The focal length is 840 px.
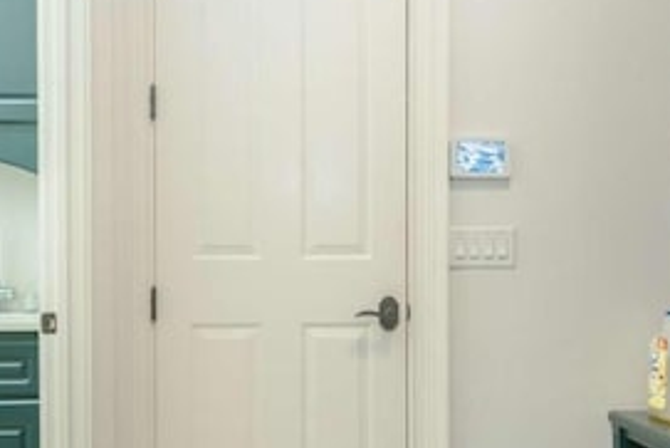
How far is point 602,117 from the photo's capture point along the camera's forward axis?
8.66 ft

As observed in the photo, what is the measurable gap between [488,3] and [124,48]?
111 centimetres

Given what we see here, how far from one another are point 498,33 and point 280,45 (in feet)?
2.22

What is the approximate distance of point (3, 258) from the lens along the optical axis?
3182mm

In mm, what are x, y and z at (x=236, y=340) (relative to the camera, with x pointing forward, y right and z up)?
(2614, -303, -364)

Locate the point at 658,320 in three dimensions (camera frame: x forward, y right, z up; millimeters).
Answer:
(2585, 1025, -305)

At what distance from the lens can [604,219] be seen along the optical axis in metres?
2.62

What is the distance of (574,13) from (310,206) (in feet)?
3.36

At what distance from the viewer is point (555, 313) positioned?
259 centimetres

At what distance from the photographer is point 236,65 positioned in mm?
2671

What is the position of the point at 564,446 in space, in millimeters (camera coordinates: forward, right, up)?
(2564, 726, -702)

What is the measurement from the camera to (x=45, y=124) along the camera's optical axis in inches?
92.8

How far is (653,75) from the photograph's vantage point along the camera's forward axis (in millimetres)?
2646

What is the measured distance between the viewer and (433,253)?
2.58 metres

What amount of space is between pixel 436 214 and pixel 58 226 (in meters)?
1.08

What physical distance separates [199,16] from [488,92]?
0.92 metres

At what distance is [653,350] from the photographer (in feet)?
7.81

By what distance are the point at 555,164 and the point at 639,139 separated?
0.93ft
